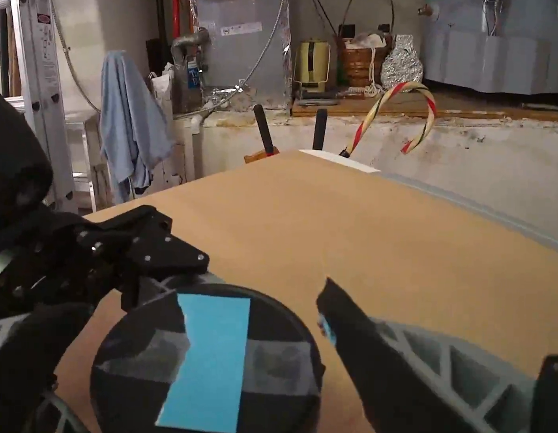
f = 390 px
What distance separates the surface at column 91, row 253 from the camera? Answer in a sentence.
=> The distance between the lens and the surface at column 91, row 253 is 5.9 inches.
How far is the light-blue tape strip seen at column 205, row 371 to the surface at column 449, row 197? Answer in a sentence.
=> The distance separating the light-blue tape strip seen at column 205, row 371 and the surface at column 449, row 197 is roughly 12.5 inches.
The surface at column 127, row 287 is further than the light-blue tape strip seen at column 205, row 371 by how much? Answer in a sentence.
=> The surface at column 127, row 287 is more remote from the camera than the light-blue tape strip seen at column 205, row 371 by 2.5 inches.
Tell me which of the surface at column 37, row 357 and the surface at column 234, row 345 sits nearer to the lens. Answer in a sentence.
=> Of the two, the surface at column 37, row 357 and the surface at column 234, row 345, the one nearest the camera is the surface at column 37, row 357.
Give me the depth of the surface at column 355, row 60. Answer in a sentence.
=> From the lens, the surface at column 355, row 60 is about 59.8 inches away.
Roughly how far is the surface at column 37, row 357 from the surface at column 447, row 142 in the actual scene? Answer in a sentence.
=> The surface at column 447, row 142 lies at a distance from the surface at column 37, row 357 of about 55.1 inches.
